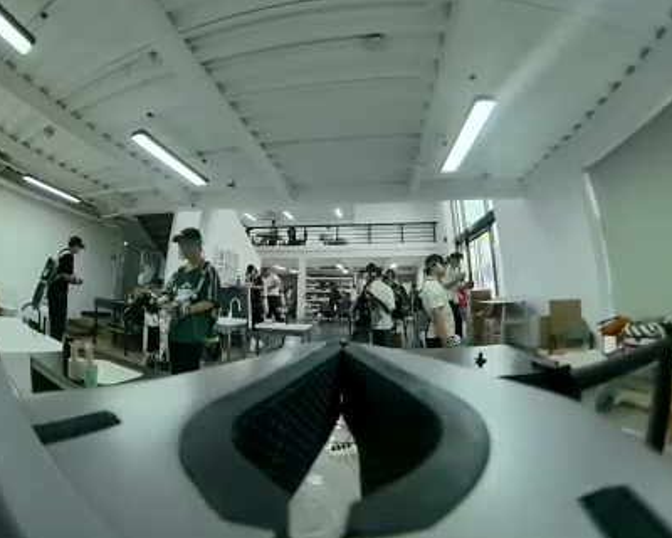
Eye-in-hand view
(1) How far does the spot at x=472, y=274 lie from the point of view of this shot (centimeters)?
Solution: about 443.4 cm
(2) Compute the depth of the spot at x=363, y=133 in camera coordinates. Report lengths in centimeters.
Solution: about 228.8 cm
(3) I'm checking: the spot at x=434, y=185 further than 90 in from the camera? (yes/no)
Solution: yes
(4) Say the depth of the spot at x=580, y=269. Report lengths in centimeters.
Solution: about 228.5 cm
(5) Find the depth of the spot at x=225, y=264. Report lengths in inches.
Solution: about 156.5 in
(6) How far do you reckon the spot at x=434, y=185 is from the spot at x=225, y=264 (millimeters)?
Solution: about 3437 mm
